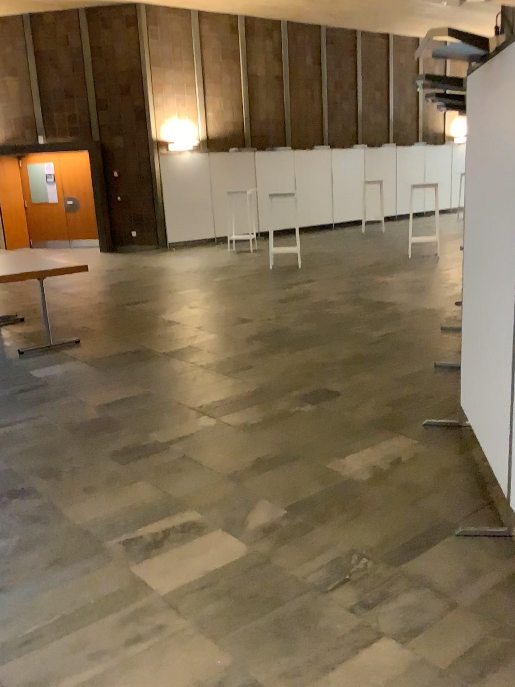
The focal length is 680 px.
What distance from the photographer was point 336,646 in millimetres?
2215

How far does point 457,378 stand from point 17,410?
303cm

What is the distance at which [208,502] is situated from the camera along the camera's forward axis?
10.6 feet

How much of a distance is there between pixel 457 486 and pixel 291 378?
1.81 m

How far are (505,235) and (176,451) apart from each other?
2.07m

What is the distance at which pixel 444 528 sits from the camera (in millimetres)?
2872

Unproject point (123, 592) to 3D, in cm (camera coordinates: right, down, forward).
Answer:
(-50, 93, 256)

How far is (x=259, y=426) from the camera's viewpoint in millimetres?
4083

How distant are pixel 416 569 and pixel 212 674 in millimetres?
899

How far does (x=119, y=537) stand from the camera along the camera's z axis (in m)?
2.95

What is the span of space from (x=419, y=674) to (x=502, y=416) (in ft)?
4.07

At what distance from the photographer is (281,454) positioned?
369 cm

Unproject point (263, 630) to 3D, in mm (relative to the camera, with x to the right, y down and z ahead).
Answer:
(19, 976, 2312)

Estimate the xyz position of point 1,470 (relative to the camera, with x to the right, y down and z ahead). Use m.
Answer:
(-1.39, 0.69, 3.71)

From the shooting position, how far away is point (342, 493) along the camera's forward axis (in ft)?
10.6

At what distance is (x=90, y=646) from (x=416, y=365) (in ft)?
10.7

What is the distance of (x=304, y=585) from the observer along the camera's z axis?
255 centimetres

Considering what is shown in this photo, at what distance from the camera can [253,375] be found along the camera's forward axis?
4965 mm
